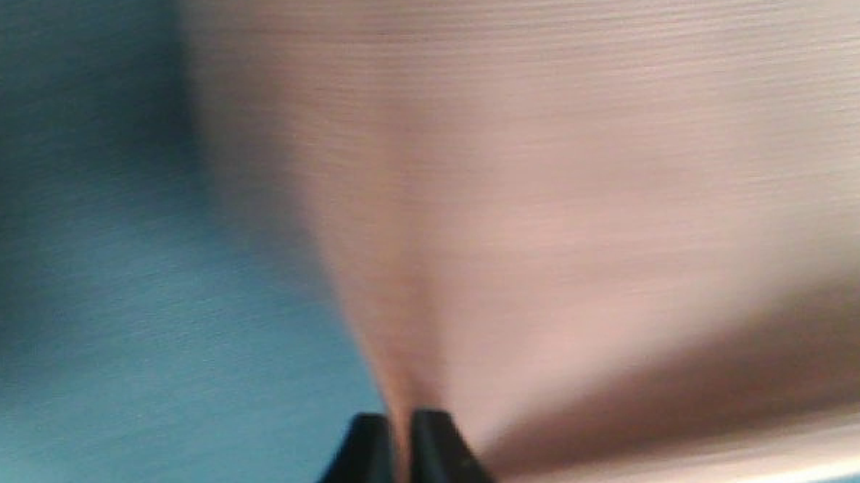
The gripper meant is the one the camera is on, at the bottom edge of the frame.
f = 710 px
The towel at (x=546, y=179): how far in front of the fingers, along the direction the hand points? approximately 0.048m
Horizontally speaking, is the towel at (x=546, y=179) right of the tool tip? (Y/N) Y
